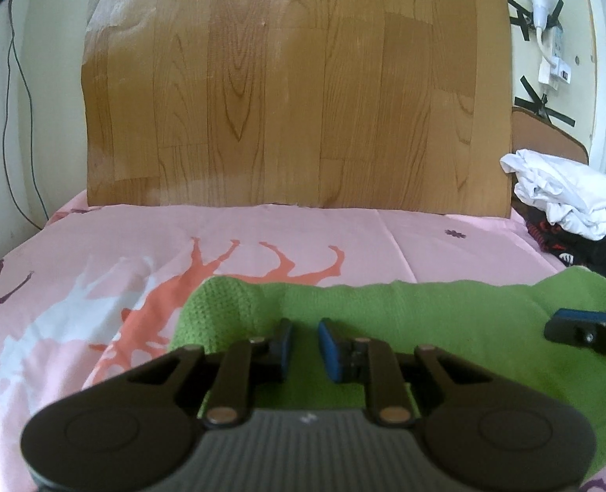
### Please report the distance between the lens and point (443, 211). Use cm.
Maybe 47.5 centimeters.

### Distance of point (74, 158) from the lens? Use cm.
About 40.2 centimeters.

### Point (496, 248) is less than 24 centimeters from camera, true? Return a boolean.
false

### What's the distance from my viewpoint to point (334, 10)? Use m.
Looks like 0.337 meters.

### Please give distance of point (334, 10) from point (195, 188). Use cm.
About 36.4 centimeters apart.

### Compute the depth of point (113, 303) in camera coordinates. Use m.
0.205 meters, roughly.

